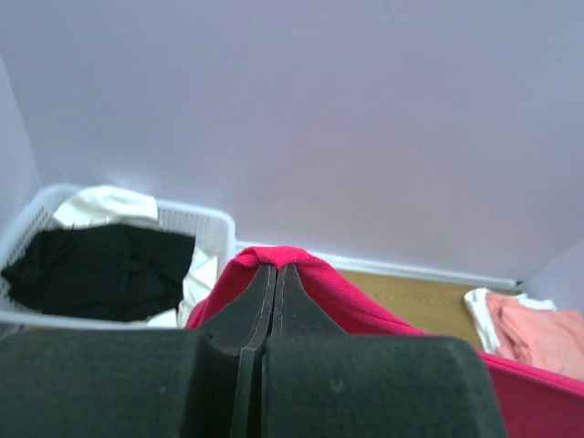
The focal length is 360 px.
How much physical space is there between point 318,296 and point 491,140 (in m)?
0.620

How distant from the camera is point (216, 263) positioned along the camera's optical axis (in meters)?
0.666

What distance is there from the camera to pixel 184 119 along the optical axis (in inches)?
22.73

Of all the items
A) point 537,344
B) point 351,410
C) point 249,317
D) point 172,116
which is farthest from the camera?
point 537,344

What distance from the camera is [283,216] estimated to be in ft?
2.472

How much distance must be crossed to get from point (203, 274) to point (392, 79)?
45.6cm

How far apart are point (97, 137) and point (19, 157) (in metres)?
0.120

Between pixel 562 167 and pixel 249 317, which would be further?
pixel 562 167

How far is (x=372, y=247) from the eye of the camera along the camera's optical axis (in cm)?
84.7

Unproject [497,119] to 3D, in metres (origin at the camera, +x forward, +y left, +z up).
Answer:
(0.609, -0.350, 0.178)

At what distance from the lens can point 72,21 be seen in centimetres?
46.3

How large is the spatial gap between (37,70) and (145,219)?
0.920ft

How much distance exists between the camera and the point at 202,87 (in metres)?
0.539

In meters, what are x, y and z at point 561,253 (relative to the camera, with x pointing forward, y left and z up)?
(0.913, -0.690, -0.077)

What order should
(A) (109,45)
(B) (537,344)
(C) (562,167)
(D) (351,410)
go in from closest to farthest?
(D) (351,410) → (A) (109,45) → (C) (562,167) → (B) (537,344)

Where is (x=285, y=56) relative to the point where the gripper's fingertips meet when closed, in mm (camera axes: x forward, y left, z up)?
(363, 7, 260)

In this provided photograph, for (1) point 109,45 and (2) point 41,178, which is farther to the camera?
(2) point 41,178

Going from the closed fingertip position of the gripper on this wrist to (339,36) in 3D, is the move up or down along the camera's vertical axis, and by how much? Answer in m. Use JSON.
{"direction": "up", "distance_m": 0.281}

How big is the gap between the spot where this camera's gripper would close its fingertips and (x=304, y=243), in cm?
67.4

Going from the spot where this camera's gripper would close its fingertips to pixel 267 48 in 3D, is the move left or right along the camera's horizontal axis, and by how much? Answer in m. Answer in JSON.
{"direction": "left", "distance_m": 0.031}

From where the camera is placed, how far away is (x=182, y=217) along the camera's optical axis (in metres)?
0.694

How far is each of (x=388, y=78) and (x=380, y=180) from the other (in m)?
0.206

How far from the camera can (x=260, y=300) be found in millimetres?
98

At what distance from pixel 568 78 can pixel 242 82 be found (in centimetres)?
51.6

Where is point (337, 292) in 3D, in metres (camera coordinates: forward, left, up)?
(0.154, -0.018, -0.030)

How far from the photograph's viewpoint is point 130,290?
57.8cm
